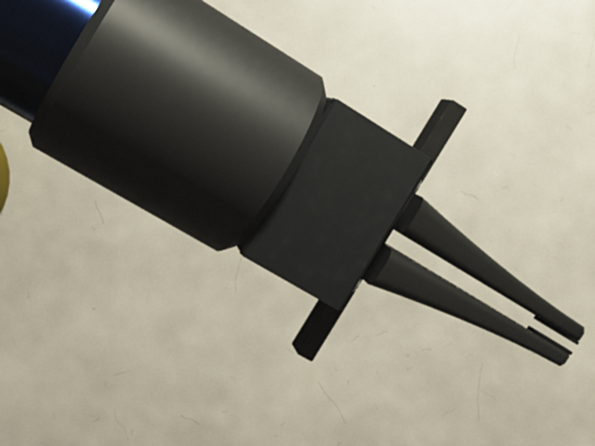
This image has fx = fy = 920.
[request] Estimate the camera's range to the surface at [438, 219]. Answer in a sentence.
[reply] It's 0.277 m away.
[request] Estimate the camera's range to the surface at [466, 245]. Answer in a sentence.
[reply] It's 0.282 m away.
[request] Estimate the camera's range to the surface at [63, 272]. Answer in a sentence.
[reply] It's 0.534 m away.
